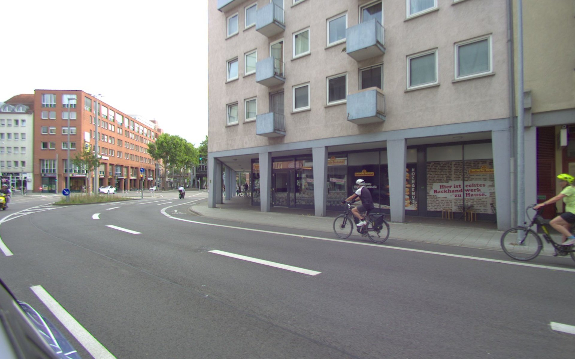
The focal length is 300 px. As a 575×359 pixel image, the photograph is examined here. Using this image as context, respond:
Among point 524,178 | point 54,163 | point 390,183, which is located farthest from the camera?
point 54,163

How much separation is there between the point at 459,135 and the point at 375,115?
11.5 ft

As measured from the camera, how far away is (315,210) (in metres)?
17.9

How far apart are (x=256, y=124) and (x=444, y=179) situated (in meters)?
9.65

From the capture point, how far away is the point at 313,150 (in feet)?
56.4

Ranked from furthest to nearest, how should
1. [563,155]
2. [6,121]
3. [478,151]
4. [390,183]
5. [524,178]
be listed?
1. [6,121]
2. [390,183]
3. [478,151]
4. [563,155]
5. [524,178]

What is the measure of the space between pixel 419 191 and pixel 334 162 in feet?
16.4

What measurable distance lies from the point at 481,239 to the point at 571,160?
6062mm

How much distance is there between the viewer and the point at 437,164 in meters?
14.1

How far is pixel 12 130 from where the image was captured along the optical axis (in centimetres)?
6485

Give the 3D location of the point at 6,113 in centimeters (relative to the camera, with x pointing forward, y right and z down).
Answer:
(6472, -6001, -1363)

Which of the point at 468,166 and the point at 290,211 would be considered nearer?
the point at 468,166

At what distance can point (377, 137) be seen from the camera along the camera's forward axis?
42.1 feet

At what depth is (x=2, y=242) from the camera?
24.7ft

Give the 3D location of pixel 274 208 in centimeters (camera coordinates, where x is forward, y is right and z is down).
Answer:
(1928, -53, 187)

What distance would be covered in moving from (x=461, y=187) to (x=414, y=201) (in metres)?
2.09

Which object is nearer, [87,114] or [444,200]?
[444,200]

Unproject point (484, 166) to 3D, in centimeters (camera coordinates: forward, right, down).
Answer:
(1284, 865, -51)

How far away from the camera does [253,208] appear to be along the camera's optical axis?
62.3ft

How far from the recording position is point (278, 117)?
53.9 ft

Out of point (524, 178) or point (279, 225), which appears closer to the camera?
point (524, 178)

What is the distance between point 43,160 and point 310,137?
74836 millimetres

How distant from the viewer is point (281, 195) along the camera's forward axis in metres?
20.8
